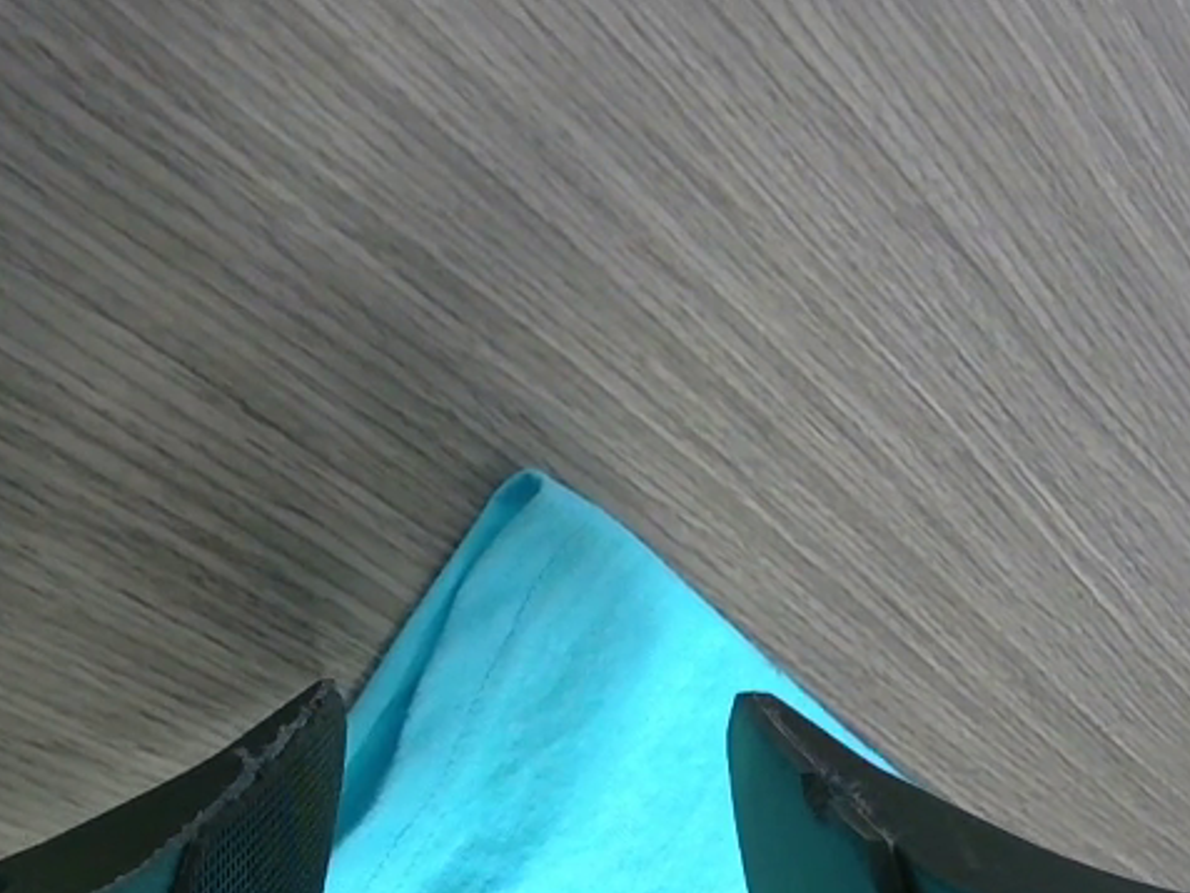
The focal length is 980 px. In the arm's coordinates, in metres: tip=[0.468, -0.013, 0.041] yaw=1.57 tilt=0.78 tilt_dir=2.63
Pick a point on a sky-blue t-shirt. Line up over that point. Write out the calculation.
Sky-blue t-shirt: at (540, 839)
Where the gripper would land: (485, 673)
Error right in the picture: about 0.012 m
Error up in the picture: about -0.035 m
Picture right, in the arm's axes = (cos(yaw), sin(yaw)) = (cos(1.57), sin(1.57)) = (0.001, 1.000)
Picture up, in the arm's axes = (-sin(yaw), cos(yaw)) = (-1.000, 0.001)
Move = error right * picture right + error up * picture up = 0.012 * (0.001, 1.000) + (-0.035) * (-1.000, 0.001) = (0.035, 0.012) m
Target = tip + move = (0.468, -0.013) + (0.035, 0.012) = (0.503, -0.001) m
Distance to move = sqrt(0.035^2 + 0.012^2) = 0.037 m
Lined up already (within 0.02 m)? 0.037 >= 0.02, so no
